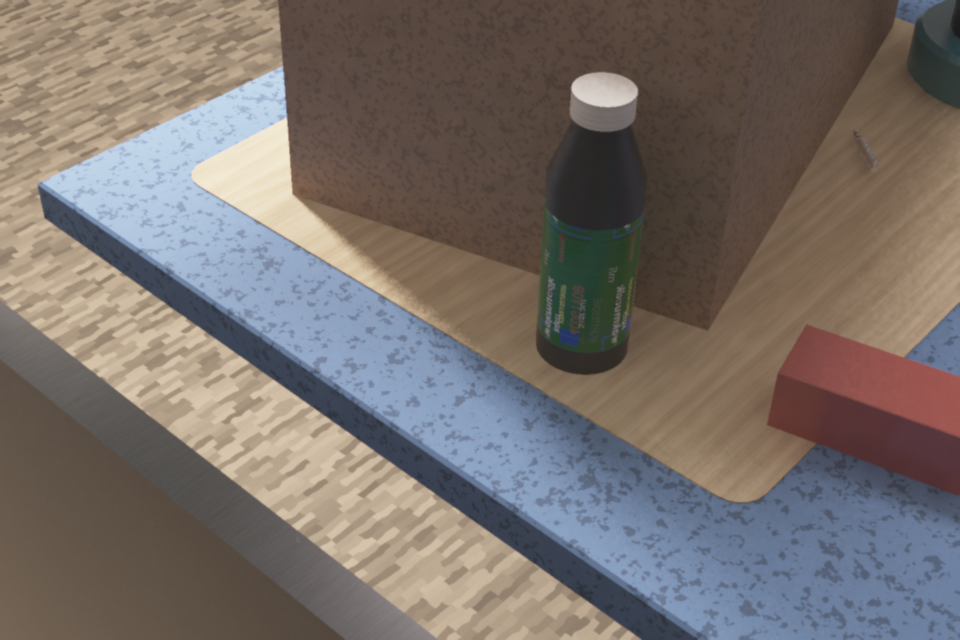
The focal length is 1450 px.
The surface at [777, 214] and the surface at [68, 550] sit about 452 mm from each other.
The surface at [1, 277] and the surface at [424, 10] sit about 1596 mm from each other.
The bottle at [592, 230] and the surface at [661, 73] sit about 83 mm from each other.
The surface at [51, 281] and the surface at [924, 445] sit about 1720 mm from each other.
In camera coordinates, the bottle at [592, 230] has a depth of 681 mm.
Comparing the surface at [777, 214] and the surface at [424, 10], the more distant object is the surface at [777, 214].
